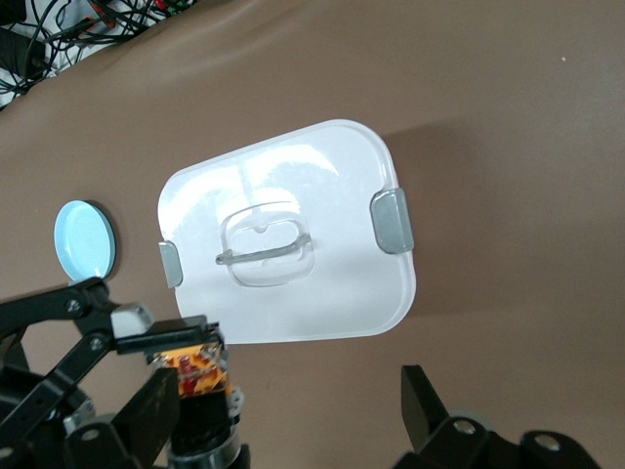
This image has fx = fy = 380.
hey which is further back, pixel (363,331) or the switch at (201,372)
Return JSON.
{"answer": "pixel (363,331)"}
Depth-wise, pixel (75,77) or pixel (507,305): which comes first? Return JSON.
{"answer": "pixel (507,305)"}
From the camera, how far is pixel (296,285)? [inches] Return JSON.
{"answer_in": 17.4}
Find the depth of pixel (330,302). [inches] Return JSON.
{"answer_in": 16.8}
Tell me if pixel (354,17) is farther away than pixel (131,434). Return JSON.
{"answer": true}
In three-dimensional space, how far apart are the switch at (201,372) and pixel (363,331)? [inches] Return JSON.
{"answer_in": 8.3}
